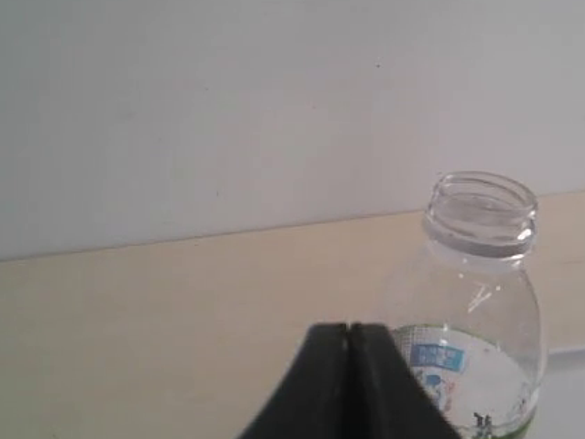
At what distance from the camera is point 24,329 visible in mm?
517

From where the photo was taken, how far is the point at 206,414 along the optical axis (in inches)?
17.88

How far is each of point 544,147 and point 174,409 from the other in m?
0.499

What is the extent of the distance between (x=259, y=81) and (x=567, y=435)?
361 millimetres

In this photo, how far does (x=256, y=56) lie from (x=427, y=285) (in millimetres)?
363

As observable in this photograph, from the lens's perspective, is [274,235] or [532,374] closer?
[532,374]

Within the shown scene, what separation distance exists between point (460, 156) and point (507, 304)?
0.479 m

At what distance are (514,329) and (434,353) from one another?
32 mm

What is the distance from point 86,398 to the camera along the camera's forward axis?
0.461 meters

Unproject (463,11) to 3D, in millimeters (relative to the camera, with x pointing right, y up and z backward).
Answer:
(156, 190, -612)

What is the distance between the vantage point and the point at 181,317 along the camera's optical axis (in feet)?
1.786

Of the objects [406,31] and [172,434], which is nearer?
[172,434]

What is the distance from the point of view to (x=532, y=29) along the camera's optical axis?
65.0 cm

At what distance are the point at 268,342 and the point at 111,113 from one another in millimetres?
219

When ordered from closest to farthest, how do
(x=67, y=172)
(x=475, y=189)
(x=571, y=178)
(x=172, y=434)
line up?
1. (x=475, y=189)
2. (x=172, y=434)
3. (x=67, y=172)
4. (x=571, y=178)

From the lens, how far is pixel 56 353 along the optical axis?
49.7 centimetres

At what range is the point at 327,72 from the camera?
0.599m

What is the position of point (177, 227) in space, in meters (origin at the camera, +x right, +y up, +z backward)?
(-0.104, -0.007, -0.635)

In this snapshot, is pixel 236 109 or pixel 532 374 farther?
pixel 236 109

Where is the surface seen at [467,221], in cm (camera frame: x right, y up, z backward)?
(6.1, -0.1, -23.4)

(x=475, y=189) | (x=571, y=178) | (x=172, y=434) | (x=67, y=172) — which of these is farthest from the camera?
(x=571, y=178)

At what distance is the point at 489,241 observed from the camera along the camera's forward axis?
8.96 inches

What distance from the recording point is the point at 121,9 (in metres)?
0.514
